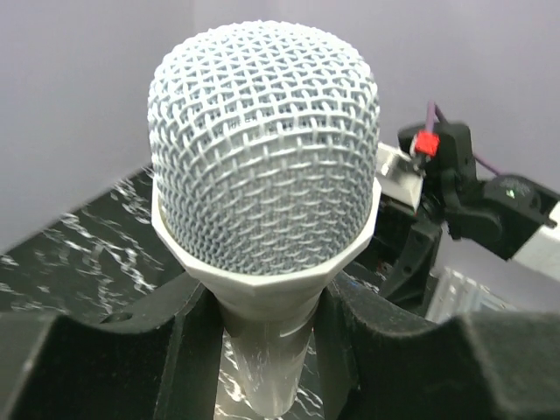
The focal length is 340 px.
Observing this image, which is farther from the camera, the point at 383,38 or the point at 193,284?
the point at 383,38

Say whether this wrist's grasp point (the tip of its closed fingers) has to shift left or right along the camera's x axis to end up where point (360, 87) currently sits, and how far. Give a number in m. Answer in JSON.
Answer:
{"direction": "right", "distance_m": 0.018}

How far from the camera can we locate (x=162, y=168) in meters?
0.066

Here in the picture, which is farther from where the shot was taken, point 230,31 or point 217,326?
point 217,326

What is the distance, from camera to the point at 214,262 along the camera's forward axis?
0.070 meters

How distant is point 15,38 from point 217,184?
659 mm

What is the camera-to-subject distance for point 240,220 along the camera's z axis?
0.207 ft

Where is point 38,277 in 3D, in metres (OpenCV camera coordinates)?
(-0.437, 0.121, 0.630)

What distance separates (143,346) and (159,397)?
1.9cm

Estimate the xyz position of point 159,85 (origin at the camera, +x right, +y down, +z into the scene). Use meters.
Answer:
(-0.021, -0.023, 0.063)

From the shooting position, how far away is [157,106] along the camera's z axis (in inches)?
2.44

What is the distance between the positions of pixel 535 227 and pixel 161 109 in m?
0.365

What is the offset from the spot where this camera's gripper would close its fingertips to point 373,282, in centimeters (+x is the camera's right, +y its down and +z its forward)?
(21.1, 12.7, 56.9)

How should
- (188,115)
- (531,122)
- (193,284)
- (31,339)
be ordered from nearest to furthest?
(31,339) < (188,115) < (193,284) < (531,122)

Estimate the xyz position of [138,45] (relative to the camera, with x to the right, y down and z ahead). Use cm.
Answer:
(-28.0, -34.6, 70.4)

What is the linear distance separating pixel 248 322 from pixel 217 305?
1.2cm

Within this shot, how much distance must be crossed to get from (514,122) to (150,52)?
0.708 m

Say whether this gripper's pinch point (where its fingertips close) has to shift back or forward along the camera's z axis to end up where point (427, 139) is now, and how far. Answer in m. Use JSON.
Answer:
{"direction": "forward", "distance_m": 0.189}

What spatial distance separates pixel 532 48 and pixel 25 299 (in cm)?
90.0

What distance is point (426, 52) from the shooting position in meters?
0.550

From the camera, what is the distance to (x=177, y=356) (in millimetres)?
66

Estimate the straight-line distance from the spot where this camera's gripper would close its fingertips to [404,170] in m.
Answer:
0.209

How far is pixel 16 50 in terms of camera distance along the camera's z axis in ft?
1.741

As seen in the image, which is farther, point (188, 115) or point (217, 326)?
point (217, 326)

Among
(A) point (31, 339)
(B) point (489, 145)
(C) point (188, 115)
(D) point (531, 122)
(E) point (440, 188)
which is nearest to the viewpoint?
(A) point (31, 339)

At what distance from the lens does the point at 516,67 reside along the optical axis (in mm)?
499

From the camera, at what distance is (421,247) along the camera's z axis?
31.2 centimetres
